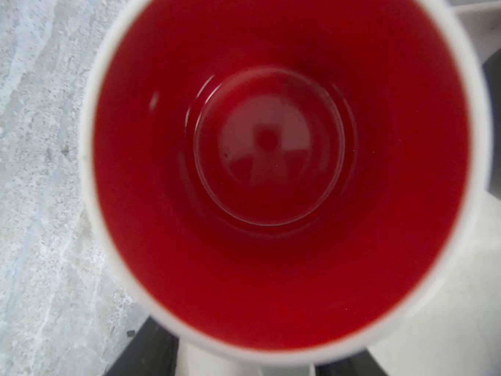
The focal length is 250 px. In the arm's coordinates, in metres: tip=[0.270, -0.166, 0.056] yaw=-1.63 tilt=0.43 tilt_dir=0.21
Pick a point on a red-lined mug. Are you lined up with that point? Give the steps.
Red-lined mug: at (279, 148)
Going straight down, the gripper lands at: (248, 253)
Error right in the image ≈ 0.016 m
Error up in the image ≈ 0.054 m
Image right, in the arm's axes = (cos(yaw), sin(yaw)) = (cos(-1.63), sin(-1.63)) = (-0.059, -0.998)
Image up, in the arm's axes = (-sin(yaw), cos(yaw)) = (0.998, -0.059)
Move = error right * image right + error up * image up = 0.016 * (-0.059, -0.998) + 0.054 * (0.998, -0.059) = (0.053, -0.019) m
Target = tip + move = (0.270, -0.166) + (0.053, -0.019) = (0.323, -0.185) m
Distance to move = sqrt(0.053^2 + (-0.019)^2) = 0.056 m
Lined up (within 0.02 m)? 0.056 >= 0.02, so no
